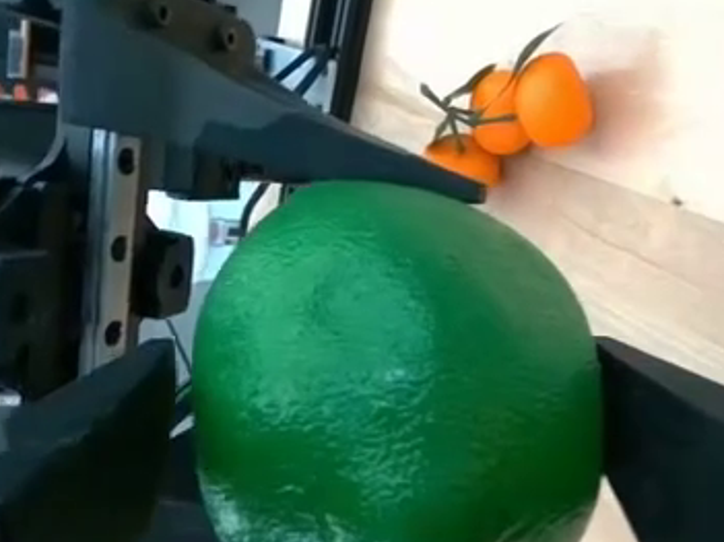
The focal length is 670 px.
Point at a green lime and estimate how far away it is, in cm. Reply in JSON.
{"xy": [397, 369], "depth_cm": 8.0}
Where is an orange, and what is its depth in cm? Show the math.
Location: (551, 102)
Endpoints: (537, 58), (566, 144)
Apparent size = sqrt((566 - 537)**2 + (144 - 58)**2) = 91 px
True size ~ 4.2 cm
Distance = focal length * true size / apparent size = 670 * 4.2 / 91 = 30.9 cm
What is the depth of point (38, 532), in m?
0.064
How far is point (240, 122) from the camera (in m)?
0.122
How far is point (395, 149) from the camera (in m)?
0.119
